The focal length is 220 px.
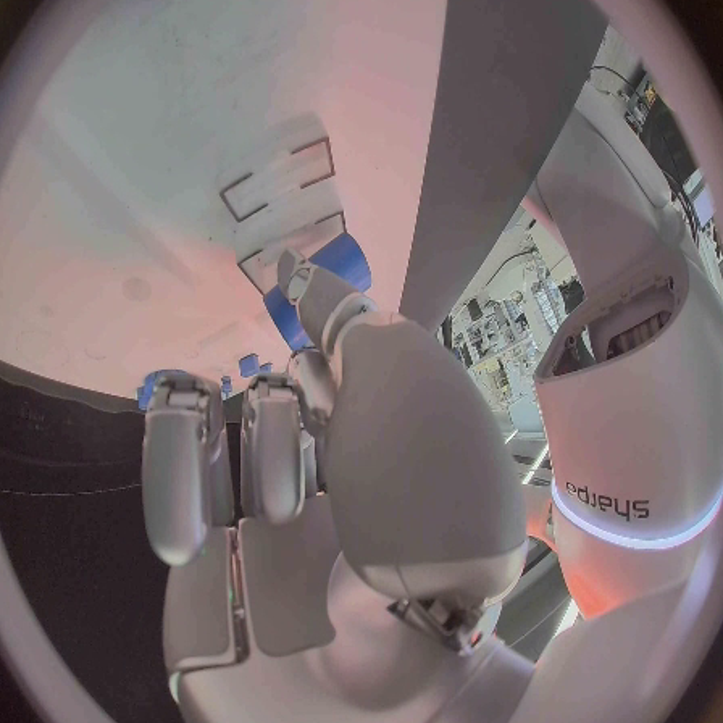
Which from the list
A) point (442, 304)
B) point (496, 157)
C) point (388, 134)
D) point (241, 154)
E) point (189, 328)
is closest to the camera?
point (241, 154)

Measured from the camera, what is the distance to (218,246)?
113 mm

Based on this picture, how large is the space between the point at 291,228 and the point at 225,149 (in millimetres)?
50

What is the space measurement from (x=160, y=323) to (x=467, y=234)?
1.033ft

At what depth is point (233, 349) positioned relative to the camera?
217mm

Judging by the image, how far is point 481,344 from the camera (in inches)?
118.98

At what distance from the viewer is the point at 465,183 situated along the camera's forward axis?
0.148m

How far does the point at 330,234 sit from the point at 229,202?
0.060 metres

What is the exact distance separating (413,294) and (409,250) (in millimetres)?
96

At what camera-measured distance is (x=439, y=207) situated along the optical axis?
16.5 cm

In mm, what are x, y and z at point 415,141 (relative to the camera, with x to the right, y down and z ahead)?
(35, -109, 106)

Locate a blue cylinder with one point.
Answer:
(346, 267)

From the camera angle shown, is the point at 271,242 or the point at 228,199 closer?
the point at 228,199

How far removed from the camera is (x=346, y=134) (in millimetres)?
90

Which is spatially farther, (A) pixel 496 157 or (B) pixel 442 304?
(B) pixel 442 304

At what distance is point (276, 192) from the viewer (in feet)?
0.304

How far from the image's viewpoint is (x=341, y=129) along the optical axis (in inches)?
3.44

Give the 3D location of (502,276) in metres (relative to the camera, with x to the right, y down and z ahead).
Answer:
(1.736, -0.825, 2.273)
